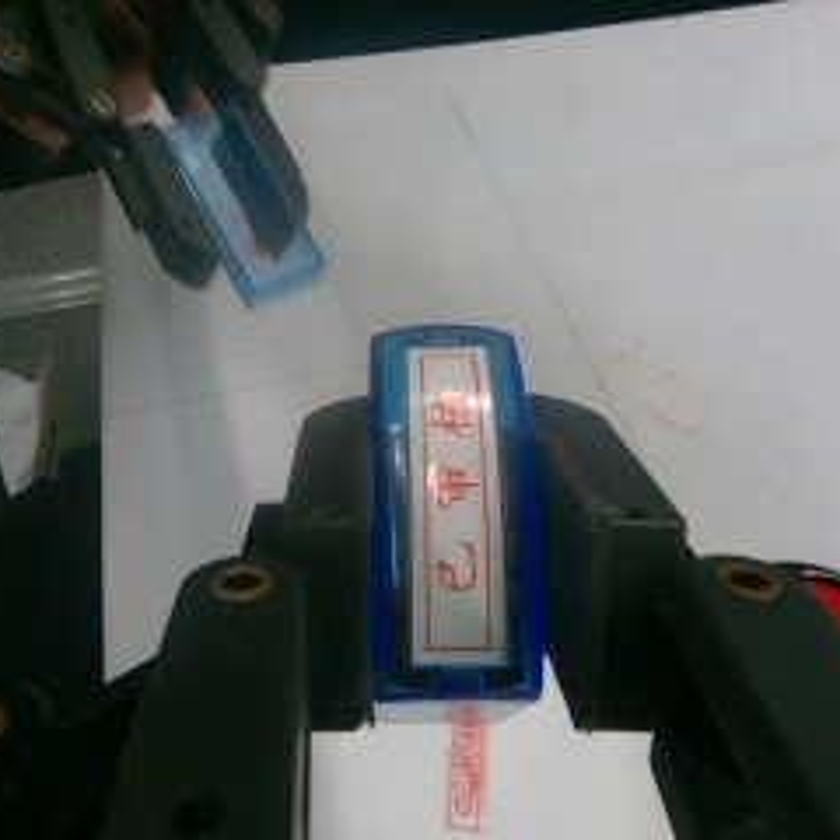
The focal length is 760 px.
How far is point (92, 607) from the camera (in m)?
0.269
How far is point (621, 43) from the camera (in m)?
0.469
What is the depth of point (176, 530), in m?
0.273
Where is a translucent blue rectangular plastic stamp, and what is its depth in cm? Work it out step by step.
Pixel: (264, 243)
Opposite edges: (193, 116), (290, 291)
Size in pixels = √((290 − 193)² + (291 − 116)²) = 200 px
True size ≈ 5.5 cm
Distance from the camera = focal length × true size / size in pixels = 760 × 5.5 / 200 = 20.9 cm
